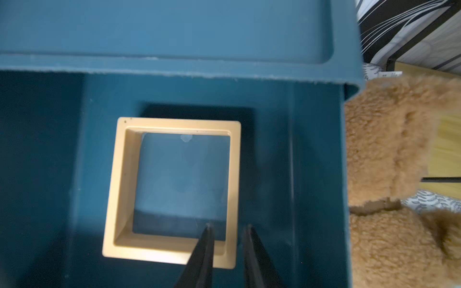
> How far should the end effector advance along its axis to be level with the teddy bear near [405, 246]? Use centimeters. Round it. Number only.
3
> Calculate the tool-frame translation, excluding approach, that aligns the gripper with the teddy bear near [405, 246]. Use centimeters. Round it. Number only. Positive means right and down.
(17, 6)
